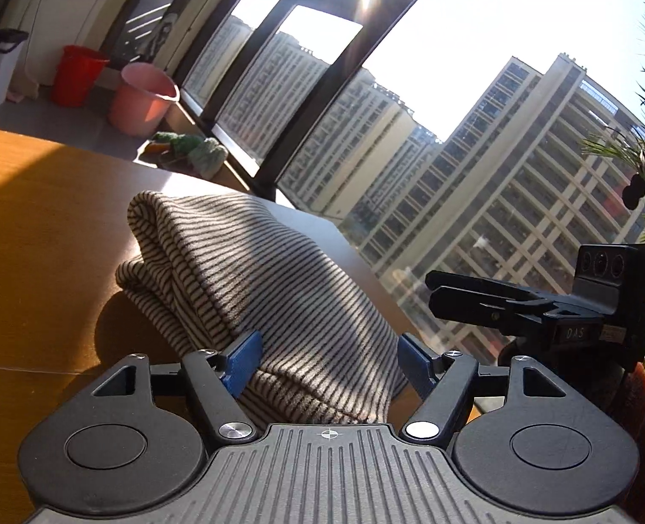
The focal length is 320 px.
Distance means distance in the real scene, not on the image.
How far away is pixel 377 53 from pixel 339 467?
1434 mm

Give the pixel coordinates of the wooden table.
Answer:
(51, 245)

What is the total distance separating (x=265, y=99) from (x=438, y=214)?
1.03 metres

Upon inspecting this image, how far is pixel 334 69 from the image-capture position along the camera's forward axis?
114.2 cm

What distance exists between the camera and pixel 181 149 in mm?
1399

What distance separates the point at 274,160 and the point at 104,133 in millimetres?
973

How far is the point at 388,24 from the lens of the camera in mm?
1036

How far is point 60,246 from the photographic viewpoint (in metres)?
0.16

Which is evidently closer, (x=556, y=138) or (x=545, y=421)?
(x=545, y=421)

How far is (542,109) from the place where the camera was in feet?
2.69

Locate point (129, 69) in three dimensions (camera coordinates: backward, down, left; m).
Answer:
(-1.359, -1.151, 1.158)

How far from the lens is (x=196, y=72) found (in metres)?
1.81

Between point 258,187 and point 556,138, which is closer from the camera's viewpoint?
point 556,138

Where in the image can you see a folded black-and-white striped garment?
(259, 287)

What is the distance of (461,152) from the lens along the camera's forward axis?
995 millimetres

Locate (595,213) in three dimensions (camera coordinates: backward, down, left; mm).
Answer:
(-755, -167, -919)

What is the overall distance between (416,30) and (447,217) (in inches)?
32.27

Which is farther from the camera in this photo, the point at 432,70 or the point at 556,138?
the point at 432,70

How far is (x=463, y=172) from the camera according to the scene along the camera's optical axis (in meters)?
1.00
